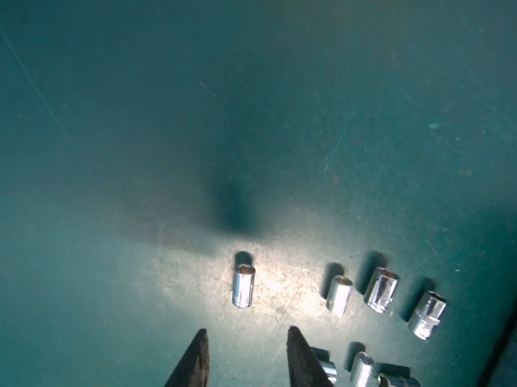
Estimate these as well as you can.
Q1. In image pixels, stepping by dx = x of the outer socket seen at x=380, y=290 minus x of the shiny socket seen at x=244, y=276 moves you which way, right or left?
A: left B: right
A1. B

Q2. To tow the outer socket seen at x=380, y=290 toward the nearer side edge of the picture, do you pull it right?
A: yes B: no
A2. A

